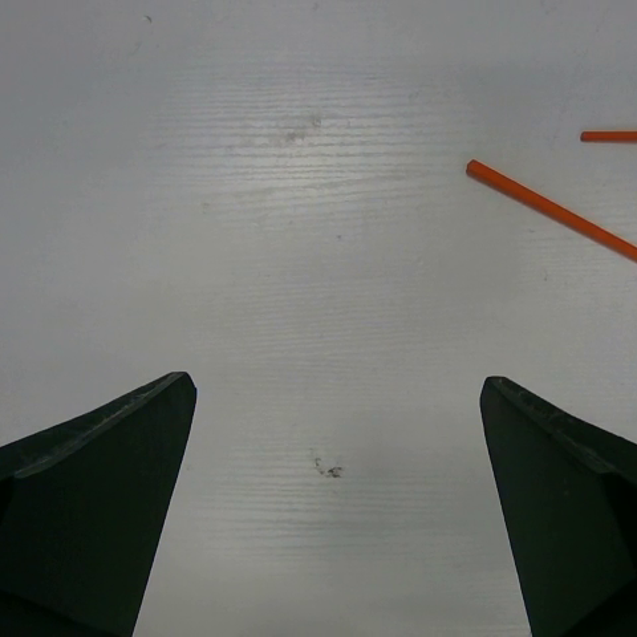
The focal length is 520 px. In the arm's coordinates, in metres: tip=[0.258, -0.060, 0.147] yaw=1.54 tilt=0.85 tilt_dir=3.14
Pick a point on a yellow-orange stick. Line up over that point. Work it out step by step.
Yellow-orange stick: pixel (477, 169)
Going straight down, the gripper lands at: (354, 350)
Gap right in the picture ~ 0.065 m
Gap up in the picture ~ 0.096 m
Picture right, in the arm's axes = (cos(yaw), sin(yaw)) = (cos(1.54), sin(1.54)) = (0.031, 1.000)
Picture up, in the arm's axes = (-sin(yaw), cos(yaw)) = (-1.000, 0.031)
Move = gap right * picture right + gap up * picture up = 0.065 * (0.031, 1.000) + 0.096 * (-1.000, 0.031) = (-0.094, 0.068) m
Goal = tip + move = (0.258, -0.060) + (-0.094, 0.068) = (0.164, 0.008) m
Length of the move = sqrt((-0.094)**2 + 0.068**2) = 0.116 m
Lined up already (within 0.02 m)? 0.116 >= 0.02, so no
